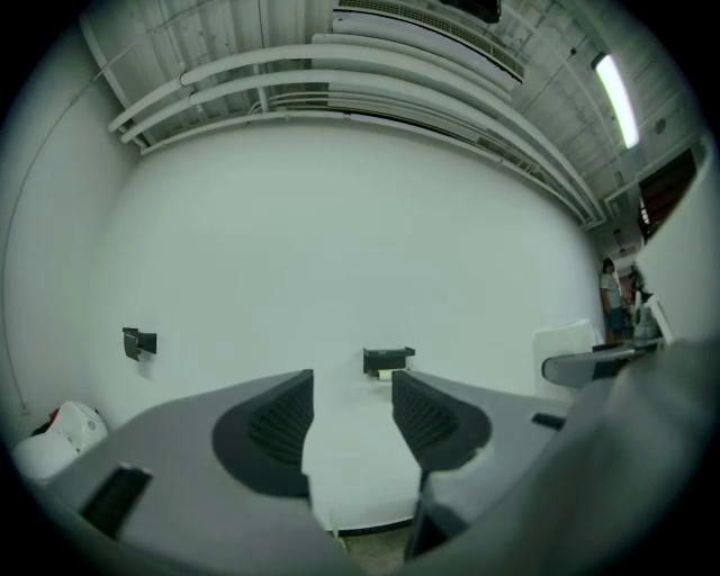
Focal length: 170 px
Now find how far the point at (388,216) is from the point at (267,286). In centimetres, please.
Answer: 60.9 cm
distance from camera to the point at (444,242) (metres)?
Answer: 0.776 m
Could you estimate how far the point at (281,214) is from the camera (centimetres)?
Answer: 67.7 cm
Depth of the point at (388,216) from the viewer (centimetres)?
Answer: 75.3 cm
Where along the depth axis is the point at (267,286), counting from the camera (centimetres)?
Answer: 60.5 cm
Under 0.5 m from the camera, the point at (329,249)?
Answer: no
